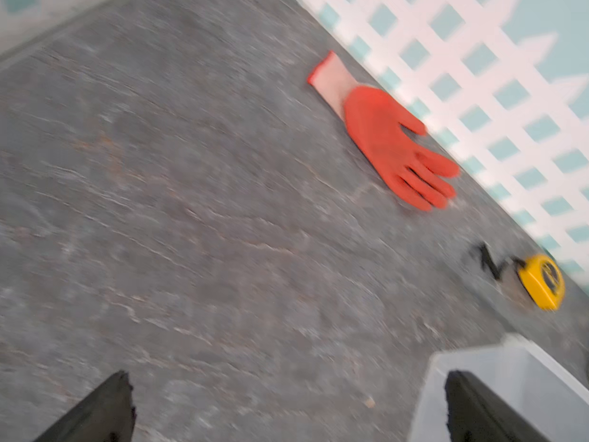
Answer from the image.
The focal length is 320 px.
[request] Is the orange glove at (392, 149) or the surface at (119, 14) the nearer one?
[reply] the surface at (119, 14)
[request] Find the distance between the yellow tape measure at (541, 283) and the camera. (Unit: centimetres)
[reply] 42.9 centimetres
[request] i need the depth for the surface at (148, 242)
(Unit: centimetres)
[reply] 24.2 centimetres
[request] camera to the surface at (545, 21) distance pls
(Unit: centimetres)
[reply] 35.0 centimetres
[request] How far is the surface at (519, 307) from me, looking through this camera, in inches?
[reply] 17.0 inches
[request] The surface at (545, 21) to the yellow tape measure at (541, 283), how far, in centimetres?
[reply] 29.5 centimetres
